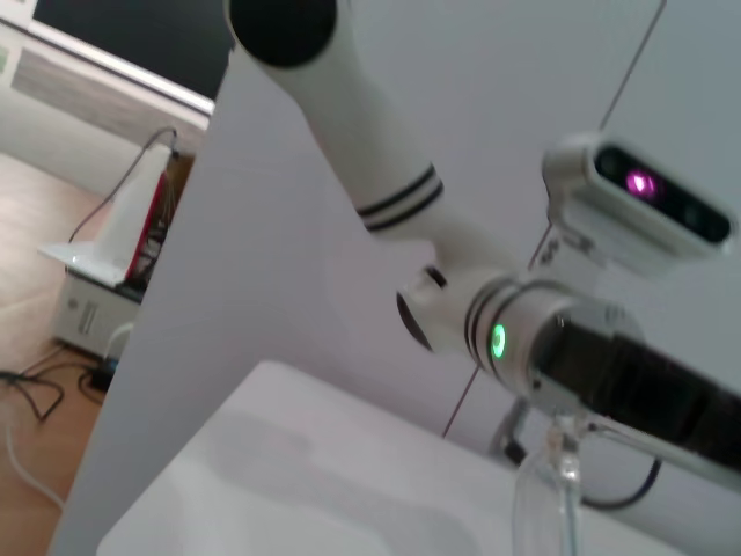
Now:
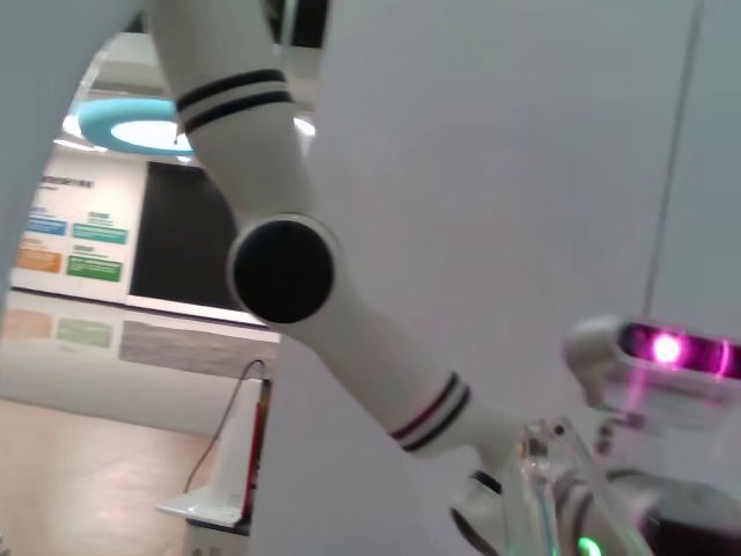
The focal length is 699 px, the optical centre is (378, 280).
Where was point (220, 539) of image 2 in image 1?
[99, 295]
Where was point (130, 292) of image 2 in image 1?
[34, 16]
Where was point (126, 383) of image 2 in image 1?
[17, 117]
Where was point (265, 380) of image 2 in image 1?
[175, 152]
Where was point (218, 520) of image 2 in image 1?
[99, 277]
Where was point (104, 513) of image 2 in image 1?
out of view
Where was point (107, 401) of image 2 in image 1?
out of view
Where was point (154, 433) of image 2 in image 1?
[40, 177]
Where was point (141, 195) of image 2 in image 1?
out of view
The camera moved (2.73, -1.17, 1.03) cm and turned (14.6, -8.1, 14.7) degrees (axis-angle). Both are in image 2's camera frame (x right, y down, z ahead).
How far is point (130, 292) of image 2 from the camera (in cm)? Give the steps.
Match in image 1: (34, 16)
Lens distortion: small
Without the rotation = (34, 16) rotated by (-14.6, 8.1, -14.7) degrees = (133, 286)
Parallax in y = 286 − 292 = -6 px, too small to triangulate
Estimated depth ≈ 390.5 cm
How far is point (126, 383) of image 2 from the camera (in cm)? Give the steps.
Match in image 1: (17, 117)
Lens distortion: small
Without the rotation = (17, 117) rotated by (-14.6, 8.1, -14.7) degrees = (132, 378)
Parallax in x = 132 − 126 = 6 px, too small to triangulate
Estimated depth ≈ 325.9 cm
